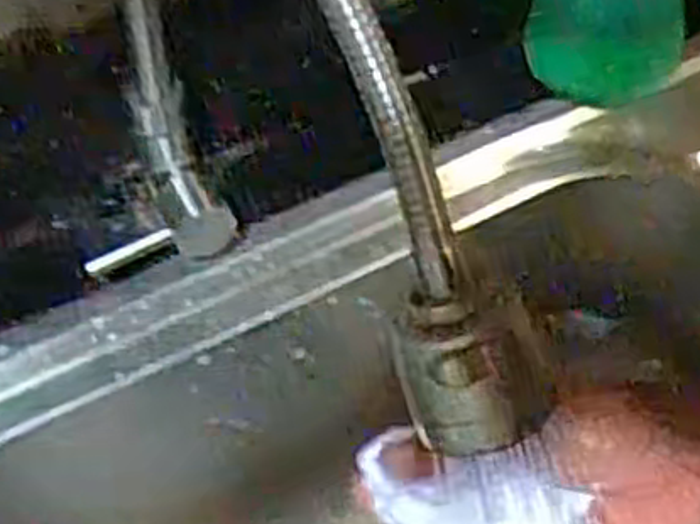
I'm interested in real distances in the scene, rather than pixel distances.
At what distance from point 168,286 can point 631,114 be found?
0.27m

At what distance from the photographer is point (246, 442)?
63.9 centimetres

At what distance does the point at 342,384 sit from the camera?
64.0cm

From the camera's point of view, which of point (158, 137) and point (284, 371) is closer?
point (158, 137)

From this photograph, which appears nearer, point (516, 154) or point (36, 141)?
point (36, 141)

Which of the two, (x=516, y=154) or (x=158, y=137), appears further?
(x=516, y=154)

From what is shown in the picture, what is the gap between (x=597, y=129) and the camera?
64.2 cm

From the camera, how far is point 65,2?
55.4 centimetres

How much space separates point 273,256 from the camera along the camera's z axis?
593mm

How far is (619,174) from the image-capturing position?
631 millimetres

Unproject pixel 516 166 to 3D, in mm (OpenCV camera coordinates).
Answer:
(89, -51, 632)

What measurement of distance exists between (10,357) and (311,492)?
0.20m

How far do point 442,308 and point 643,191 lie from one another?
0.890ft

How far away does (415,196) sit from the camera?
15.06 inches

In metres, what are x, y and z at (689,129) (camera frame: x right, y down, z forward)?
(0.187, -0.073, 0.646)

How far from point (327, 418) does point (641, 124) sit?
0.779 ft

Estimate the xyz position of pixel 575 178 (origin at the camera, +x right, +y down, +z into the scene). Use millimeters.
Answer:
(121, -45, 631)

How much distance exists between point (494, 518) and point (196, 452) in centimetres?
21.1

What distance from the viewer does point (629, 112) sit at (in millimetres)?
649

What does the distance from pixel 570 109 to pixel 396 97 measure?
0.961 ft

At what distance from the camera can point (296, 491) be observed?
674 mm
